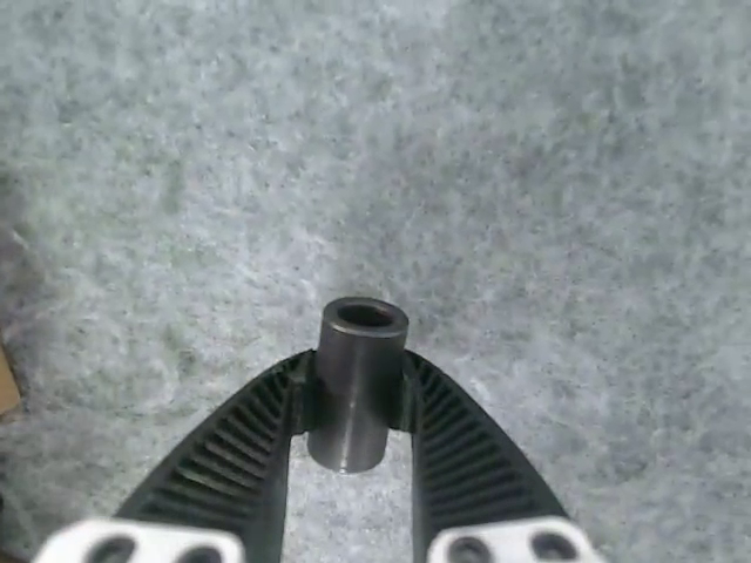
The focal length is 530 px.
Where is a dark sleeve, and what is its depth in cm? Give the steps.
Position in the image: (358, 393)
Edge pixels: (349, 471), (366, 297)
Size in the image = √((366 − 349)² + (471 − 297)²) = 175 px
Physical size ≈ 4.0 cm
Distance = focal length × physical size ÷ size in the image = 530 × 4.0 ÷ 175 = 12.1 cm
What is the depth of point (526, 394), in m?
0.145
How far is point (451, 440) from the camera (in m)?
0.099
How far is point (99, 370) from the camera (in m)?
0.150
